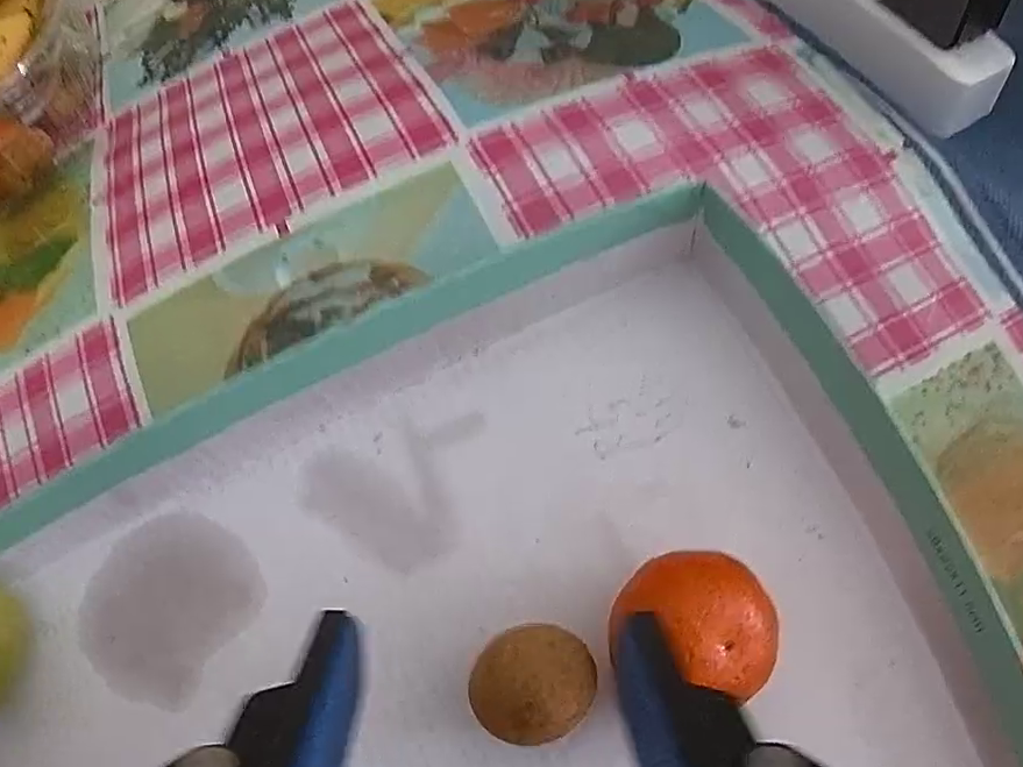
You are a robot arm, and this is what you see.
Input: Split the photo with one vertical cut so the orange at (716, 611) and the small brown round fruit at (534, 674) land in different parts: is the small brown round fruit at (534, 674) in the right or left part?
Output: left
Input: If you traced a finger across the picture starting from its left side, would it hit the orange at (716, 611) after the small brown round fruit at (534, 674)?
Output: yes
